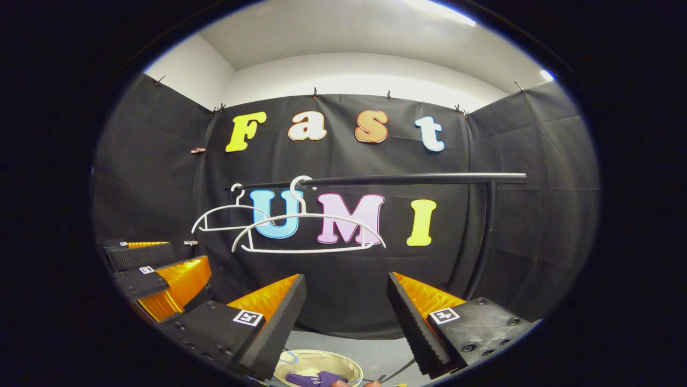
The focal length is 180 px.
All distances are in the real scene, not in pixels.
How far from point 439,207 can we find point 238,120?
56.68 inches

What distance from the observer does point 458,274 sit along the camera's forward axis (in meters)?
0.83

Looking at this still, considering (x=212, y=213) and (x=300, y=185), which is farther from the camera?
(x=212, y=213)

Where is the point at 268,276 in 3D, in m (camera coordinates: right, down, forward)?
(-0.477, 0.553, 0.882)

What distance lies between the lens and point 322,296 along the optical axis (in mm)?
878

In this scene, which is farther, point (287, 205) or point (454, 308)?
point (287, 205)

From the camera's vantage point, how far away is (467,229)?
86.5 centimetres

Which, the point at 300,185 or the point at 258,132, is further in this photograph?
the point at 258,132

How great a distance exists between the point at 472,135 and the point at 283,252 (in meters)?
1.34

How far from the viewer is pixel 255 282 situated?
2.890ft

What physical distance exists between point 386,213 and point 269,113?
1015 millimetres

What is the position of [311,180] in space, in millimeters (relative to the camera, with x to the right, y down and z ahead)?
(-70, -39, 345)

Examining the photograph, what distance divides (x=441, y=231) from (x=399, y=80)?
1.36 meters

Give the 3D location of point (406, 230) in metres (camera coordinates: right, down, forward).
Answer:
(0.331, 0.202, 0.878)

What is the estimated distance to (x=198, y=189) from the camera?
82.1 cm

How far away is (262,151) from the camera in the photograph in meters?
0.90

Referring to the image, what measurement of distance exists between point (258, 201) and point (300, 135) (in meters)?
0.50

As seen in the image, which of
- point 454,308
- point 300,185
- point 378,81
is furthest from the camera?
point 378,81

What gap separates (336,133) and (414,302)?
97.3 centimetres

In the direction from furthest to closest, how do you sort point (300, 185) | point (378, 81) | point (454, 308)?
point (378, 81)
point (300, 185)
point (454, 308)

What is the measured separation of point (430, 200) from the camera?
0.89 m

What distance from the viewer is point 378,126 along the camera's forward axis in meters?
0.92

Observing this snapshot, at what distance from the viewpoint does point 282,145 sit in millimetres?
909
